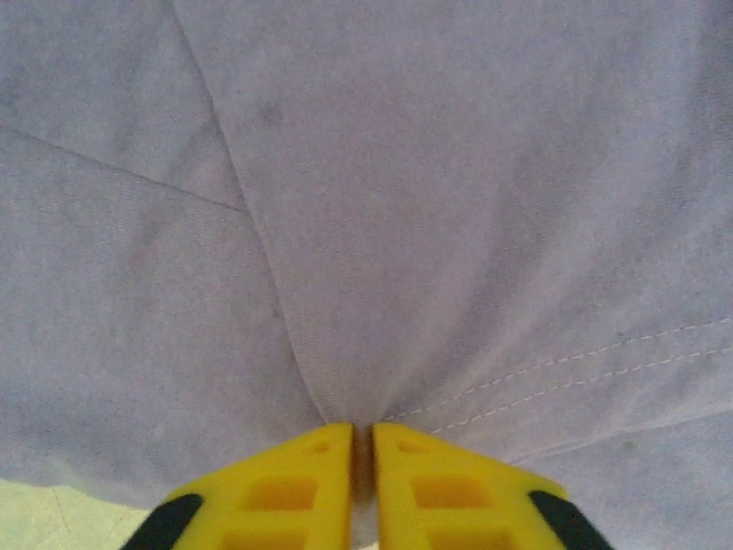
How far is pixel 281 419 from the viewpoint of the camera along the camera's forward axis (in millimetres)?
112

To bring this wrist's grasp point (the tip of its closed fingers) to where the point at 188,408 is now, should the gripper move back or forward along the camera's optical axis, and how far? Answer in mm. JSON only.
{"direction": "forward", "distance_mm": 25}

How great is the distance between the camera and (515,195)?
10.3 cm

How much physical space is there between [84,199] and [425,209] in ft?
0.265

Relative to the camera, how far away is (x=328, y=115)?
0.099 m

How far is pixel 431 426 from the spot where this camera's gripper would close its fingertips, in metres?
0.022

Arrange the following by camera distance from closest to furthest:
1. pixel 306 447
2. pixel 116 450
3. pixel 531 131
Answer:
pixel 306 447 → pixel 531 131 → pixel 116 450

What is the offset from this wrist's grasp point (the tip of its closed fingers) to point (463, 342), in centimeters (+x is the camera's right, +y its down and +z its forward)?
(2.4, -1.9, 1.5)

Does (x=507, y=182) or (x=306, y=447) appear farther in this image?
(x=507, y=182)

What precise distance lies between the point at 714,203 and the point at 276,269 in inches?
3.93

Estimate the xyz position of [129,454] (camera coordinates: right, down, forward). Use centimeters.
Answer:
(-6.3, 4.9, 12.2)

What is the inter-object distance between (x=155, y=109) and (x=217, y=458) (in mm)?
88

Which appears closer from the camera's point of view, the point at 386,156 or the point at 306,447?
the point at 306,447

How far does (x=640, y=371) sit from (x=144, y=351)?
0.124m

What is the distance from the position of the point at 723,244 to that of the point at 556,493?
0.076 m

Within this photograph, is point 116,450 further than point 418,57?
Yes

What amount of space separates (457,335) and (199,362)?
6.5cm

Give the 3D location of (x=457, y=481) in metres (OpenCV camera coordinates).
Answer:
(0.015, 0.032, 0.071)

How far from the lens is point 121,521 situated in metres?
0.132

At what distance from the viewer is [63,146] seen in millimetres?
102

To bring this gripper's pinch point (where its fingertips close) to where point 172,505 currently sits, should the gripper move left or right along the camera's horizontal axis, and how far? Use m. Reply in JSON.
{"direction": "left", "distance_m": 0.026}

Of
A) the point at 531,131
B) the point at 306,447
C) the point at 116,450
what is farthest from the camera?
the point at 116,450

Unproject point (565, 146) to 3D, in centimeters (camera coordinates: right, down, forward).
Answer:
(4.6, -2.9, 9.9)

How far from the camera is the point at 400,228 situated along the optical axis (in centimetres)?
10.4

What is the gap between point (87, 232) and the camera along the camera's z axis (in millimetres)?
108

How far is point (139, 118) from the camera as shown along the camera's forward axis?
0.329ft

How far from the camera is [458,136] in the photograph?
3.93 inches
